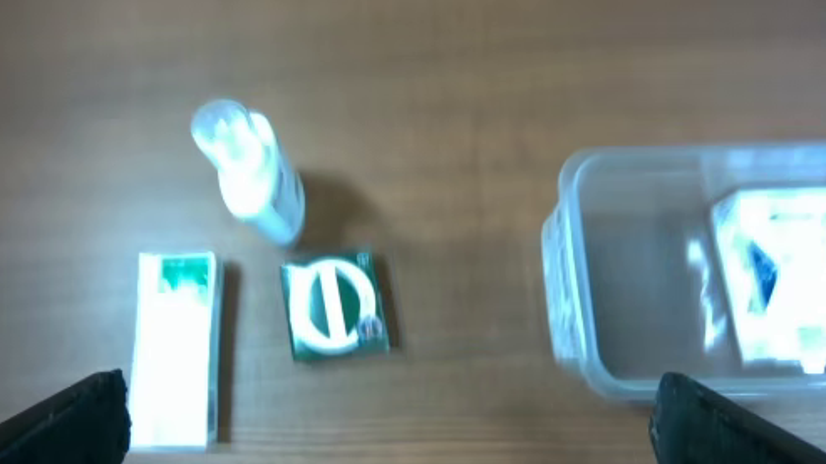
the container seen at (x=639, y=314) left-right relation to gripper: Right.
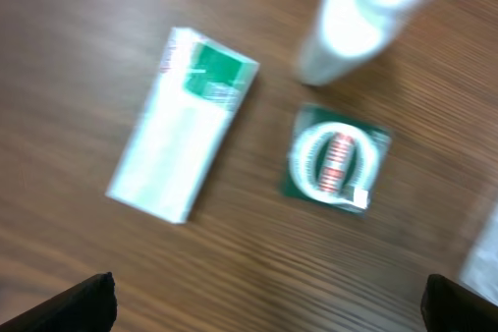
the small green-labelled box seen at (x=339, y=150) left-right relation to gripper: Right.
